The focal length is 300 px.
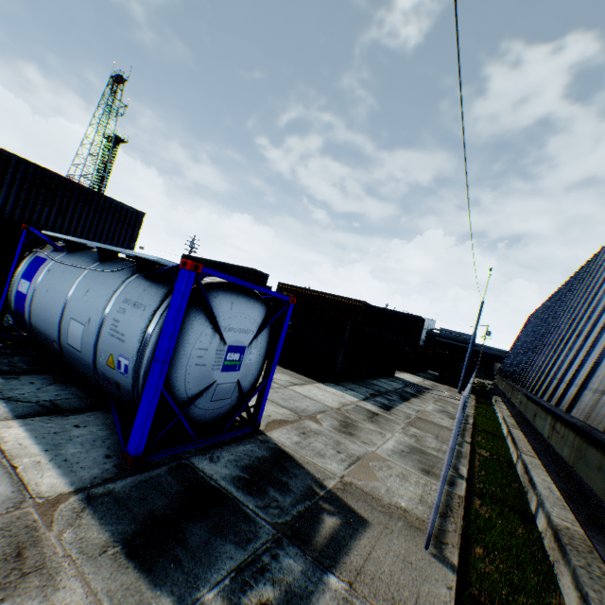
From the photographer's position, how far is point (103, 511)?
133 inches

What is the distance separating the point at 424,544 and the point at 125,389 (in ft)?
16.5

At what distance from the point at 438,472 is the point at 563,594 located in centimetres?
308

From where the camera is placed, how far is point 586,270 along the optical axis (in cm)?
1792

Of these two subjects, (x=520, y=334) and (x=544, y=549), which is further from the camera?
(x=520, y=334)

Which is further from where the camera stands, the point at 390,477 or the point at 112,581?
the point at 390,477

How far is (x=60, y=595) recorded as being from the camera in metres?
2.45

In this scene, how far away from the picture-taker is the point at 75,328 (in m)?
5.75

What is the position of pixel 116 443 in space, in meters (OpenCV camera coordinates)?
(-2.89, 2.20, 4.70)

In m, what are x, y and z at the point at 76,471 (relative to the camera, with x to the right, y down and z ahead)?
(-2.90, 2.16, 3.87)

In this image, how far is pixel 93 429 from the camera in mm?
4902

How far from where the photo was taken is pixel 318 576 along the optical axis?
3.31 metres

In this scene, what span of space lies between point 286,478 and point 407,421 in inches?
293

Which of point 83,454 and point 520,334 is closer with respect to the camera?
point 83,454

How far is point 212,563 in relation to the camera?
3.10 m

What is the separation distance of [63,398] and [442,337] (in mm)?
72182

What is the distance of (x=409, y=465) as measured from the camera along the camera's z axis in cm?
706

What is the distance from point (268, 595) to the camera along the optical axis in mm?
2941

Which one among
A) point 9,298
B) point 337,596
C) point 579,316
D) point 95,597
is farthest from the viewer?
point 579,316

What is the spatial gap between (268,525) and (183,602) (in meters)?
1.39

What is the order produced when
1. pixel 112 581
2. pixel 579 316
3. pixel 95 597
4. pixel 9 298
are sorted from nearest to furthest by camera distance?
pixel 95 597
pixel 112 581
pixel 9 298
pixel 579 316

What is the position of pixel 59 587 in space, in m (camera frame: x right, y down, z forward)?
(-2.01, 2.35, 2.50)

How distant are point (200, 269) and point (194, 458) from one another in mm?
3040
